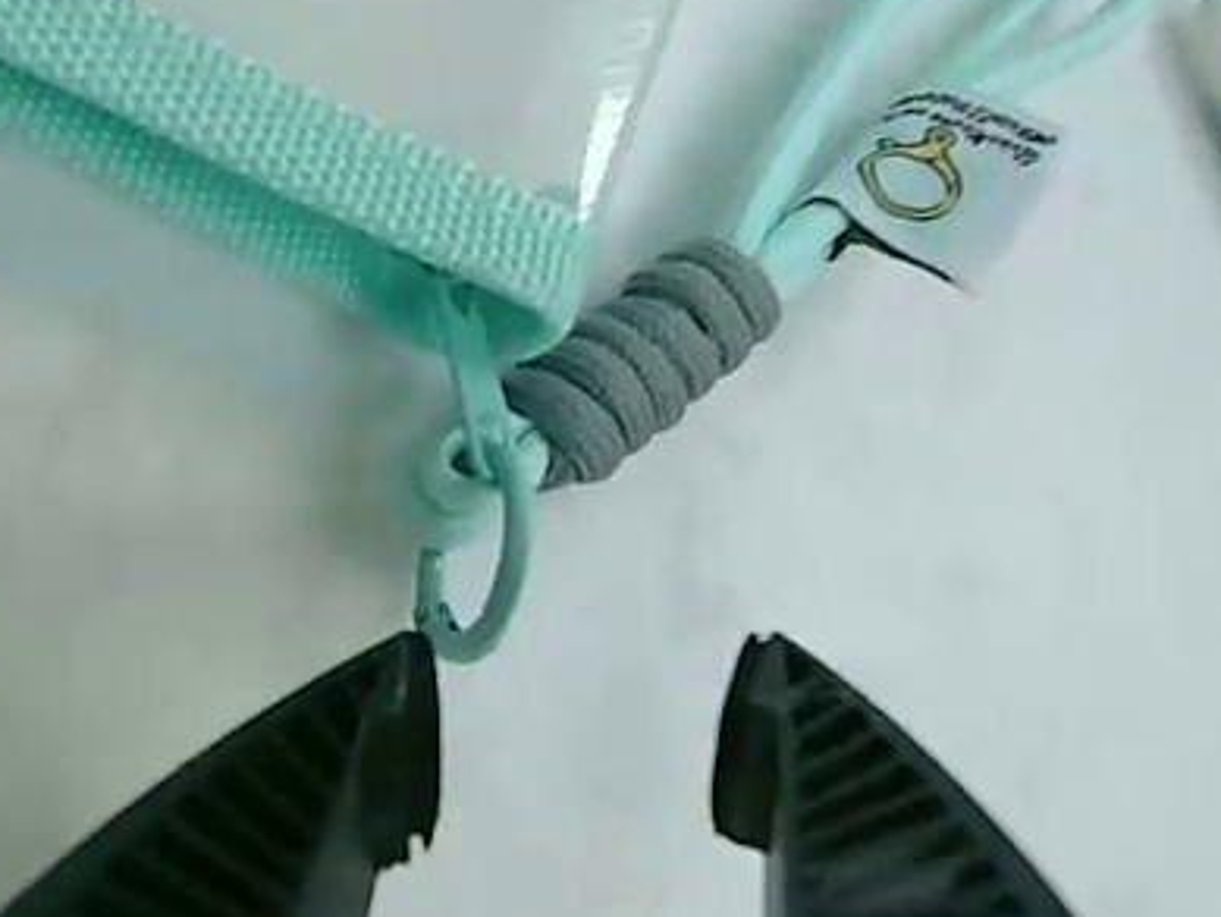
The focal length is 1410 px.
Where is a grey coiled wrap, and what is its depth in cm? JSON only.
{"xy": [654, 353], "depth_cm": 16.6}
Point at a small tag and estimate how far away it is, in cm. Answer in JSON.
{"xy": [949, 177], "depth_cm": 18.7}
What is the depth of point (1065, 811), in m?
0.20
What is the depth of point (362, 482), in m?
0.16
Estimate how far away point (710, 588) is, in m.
0.18
